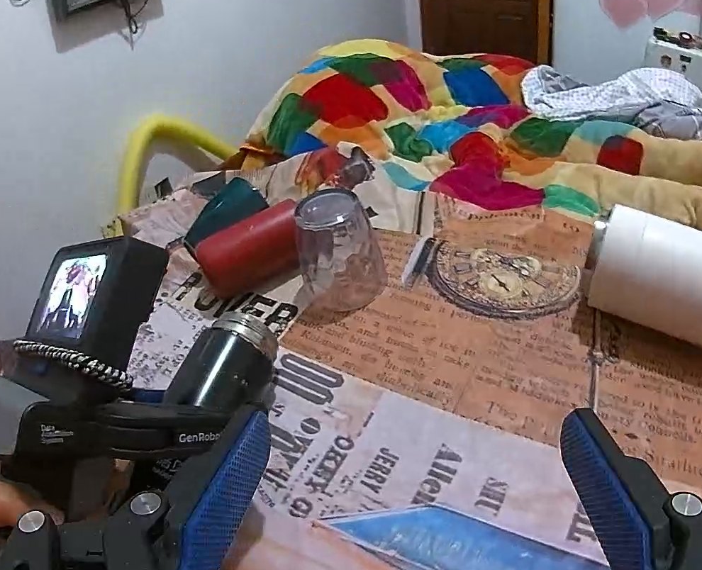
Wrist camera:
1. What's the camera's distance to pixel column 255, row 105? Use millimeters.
1727
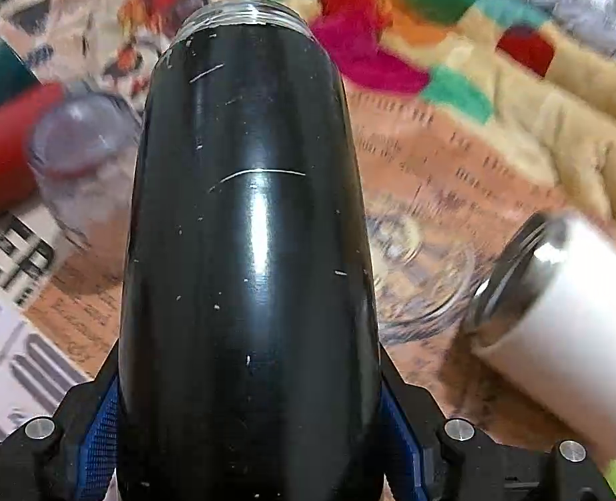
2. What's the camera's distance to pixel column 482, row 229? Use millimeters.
339
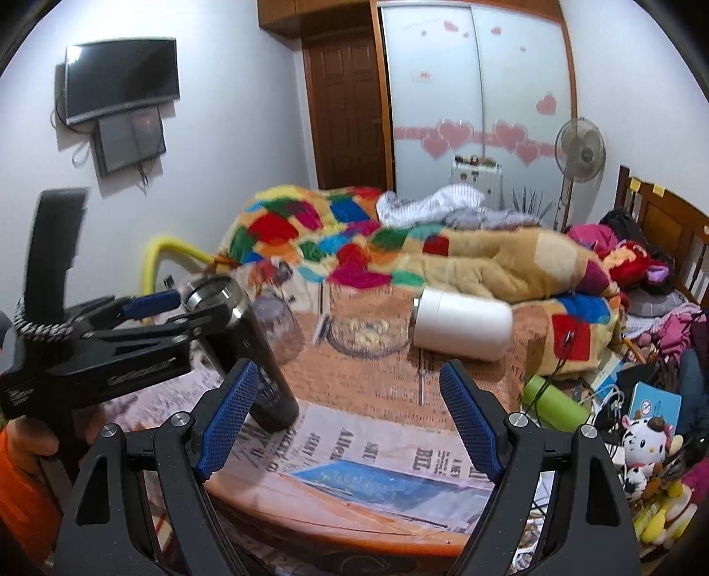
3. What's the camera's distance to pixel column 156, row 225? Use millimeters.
1204
